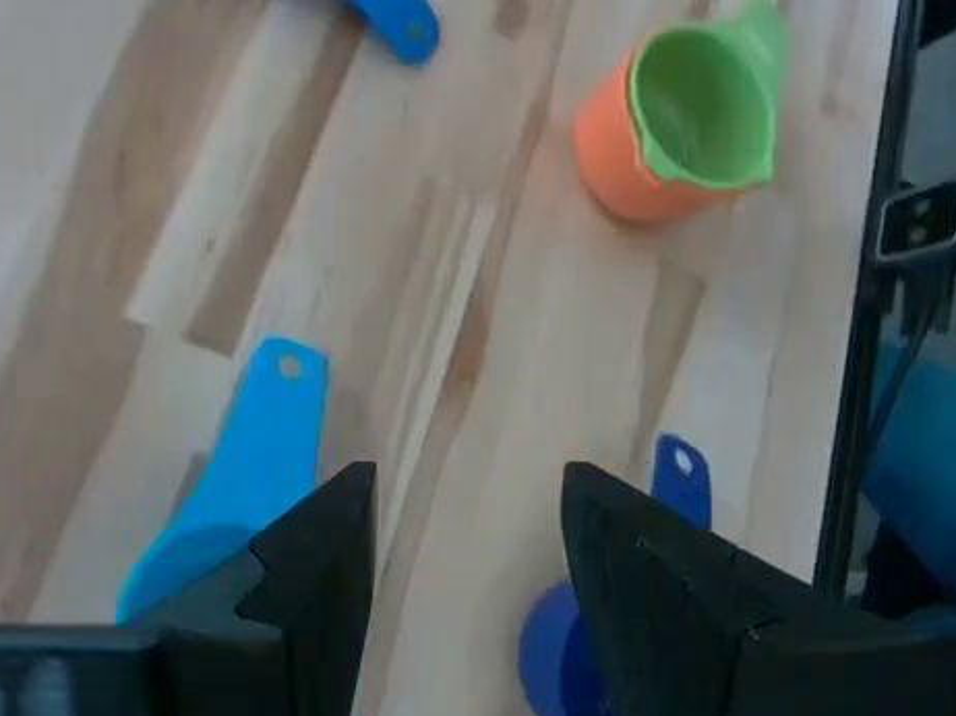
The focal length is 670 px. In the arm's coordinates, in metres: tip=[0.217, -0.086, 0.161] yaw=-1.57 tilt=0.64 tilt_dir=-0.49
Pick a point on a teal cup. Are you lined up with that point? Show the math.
Teal cup: at (239, 487)
Going straight down, the gripper lands at: (303, 510)
Gap right in the picture: about -0.028 m
Gap up in the picture: about 0.007 m
Picture right, in the arm's axes = (cos(yaw), sin(yaw)) = (cos(-1.57), sin(-1.57)) = (0.001, -1.000)
Picture up, in the arm's axes = (-sin(yaw), cos(yaw)) = (1.000, 0.001)
Move = gap right * picture right + gap up * picture up = -0.028 * (0.001, -1.000) + 0.007 * (1.000, 0.001) = (0.007, 0.028) m
Target = tip + move = (0.217, -0.086) + (0.007, 0.028) = (0.224, -0.058) m
Distance to move = sqrt(0.007^2 + 0.028^2) = 0.029 m
Lined up (within 0.02 m)? 0.029 >= 0.02, so no
